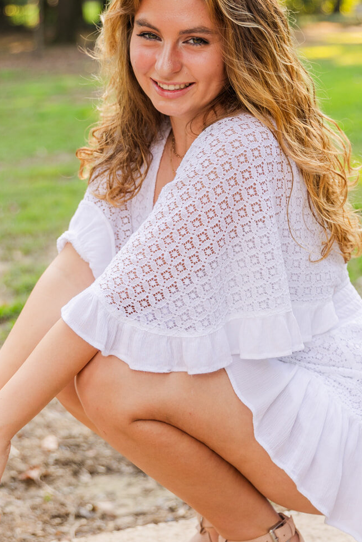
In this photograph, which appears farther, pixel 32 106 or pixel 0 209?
pixel 32 106

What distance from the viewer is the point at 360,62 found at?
1554 cm

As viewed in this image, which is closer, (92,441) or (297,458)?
(297,458)

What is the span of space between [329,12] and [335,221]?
95.4 feet

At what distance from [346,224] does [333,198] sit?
0.24 ft

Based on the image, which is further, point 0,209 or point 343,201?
point 0,209

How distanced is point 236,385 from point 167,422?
179mm

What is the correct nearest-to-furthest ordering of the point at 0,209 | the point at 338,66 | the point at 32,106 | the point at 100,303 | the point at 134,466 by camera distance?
the point at 100,303
the point at 134,466
the point at 0,209
the point at 32,106
the point at 338,66

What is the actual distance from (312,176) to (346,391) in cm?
52

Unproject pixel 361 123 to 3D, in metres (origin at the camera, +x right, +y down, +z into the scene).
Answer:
(1.93, -1.58, 9.20)

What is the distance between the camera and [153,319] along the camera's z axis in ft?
6.46

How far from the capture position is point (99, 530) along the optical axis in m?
2.90

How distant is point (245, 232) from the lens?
198 cm

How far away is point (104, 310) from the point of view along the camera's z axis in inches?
76.1

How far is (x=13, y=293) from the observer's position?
15.6ft

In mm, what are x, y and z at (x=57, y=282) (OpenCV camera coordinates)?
(-333, 31, 2320)

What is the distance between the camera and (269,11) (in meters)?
2.04

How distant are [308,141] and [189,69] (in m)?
0.34

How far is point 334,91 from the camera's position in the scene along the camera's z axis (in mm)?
11718

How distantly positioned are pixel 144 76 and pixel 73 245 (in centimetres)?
50

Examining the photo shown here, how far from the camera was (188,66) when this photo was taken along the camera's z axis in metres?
2.07

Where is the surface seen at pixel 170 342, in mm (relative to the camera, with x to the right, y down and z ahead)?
(-24, 162, 1957)

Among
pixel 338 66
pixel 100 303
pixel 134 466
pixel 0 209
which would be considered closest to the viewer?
pixel 100 303
